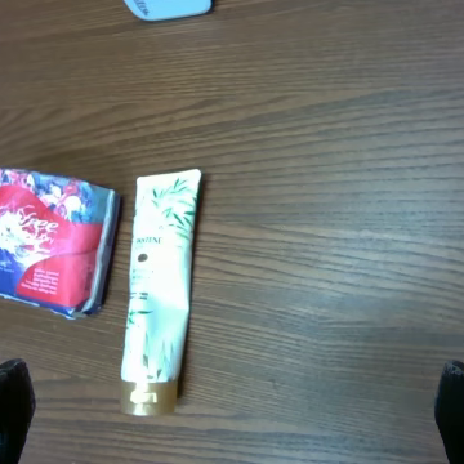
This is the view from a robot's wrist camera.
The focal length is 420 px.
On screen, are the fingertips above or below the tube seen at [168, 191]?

below

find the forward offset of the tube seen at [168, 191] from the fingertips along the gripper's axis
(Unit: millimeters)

290 mm

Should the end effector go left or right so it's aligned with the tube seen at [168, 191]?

left

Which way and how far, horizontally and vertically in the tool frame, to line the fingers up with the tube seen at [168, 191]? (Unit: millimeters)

left: 60 mm, down: 55 mm

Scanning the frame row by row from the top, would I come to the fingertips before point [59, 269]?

no

